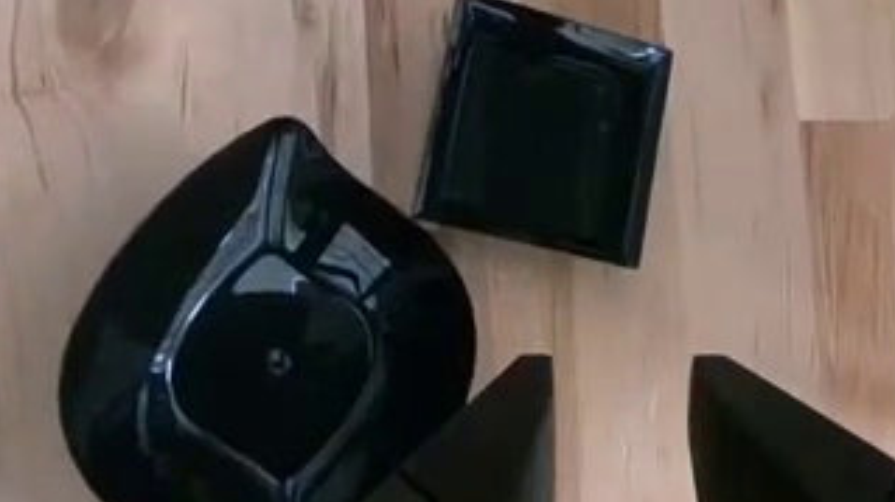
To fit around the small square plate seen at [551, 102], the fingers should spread 0.060 metres.
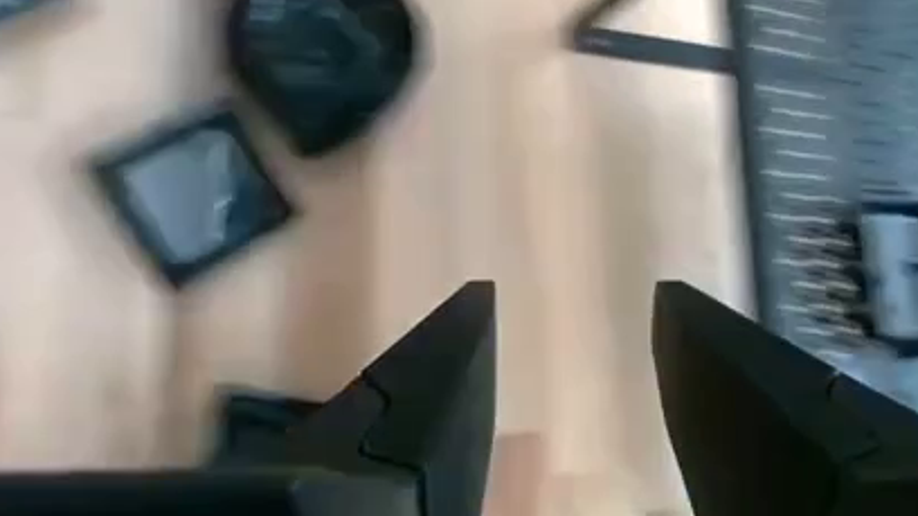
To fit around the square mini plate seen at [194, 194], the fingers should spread 0.056 metres.
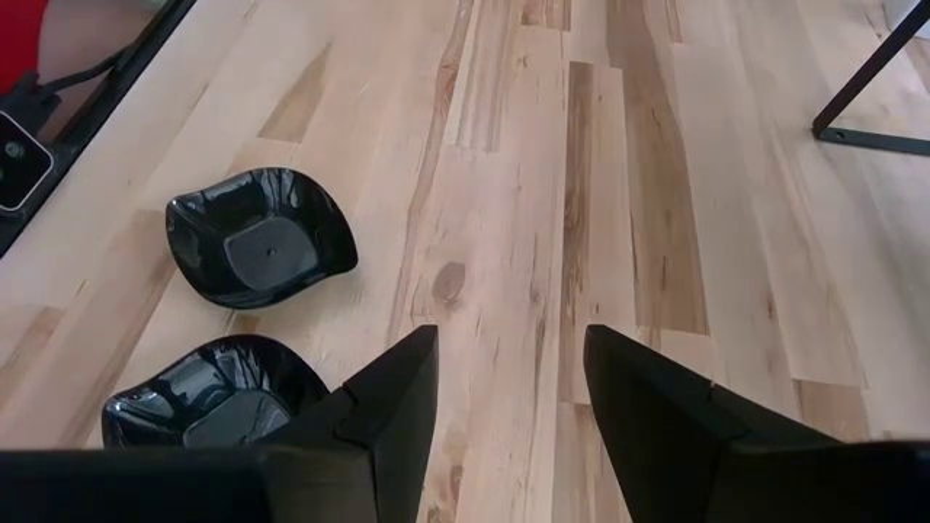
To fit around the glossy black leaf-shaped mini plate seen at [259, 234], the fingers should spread 0.087 metres.
